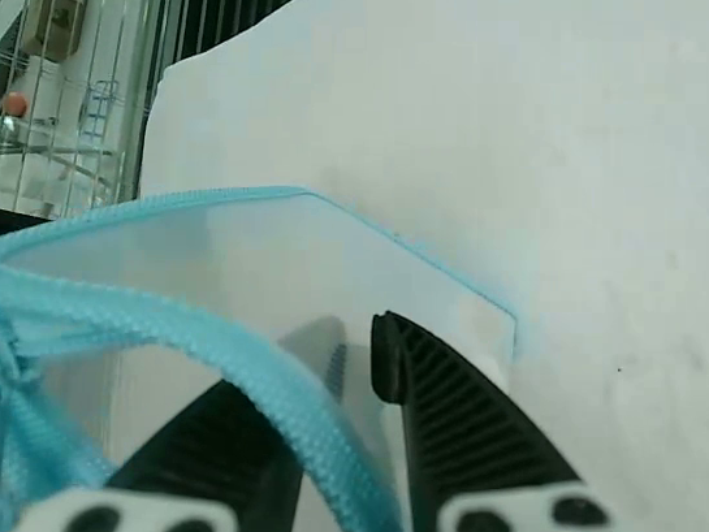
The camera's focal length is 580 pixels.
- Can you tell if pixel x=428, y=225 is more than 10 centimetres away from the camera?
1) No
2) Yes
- 2
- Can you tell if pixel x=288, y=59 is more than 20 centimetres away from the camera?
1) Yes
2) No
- 1
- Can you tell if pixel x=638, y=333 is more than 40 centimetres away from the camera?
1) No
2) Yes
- 1
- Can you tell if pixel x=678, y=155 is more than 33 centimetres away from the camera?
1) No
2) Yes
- 1
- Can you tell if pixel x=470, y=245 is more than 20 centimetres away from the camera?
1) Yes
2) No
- 1
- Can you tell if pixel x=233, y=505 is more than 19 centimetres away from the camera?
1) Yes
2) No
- 2
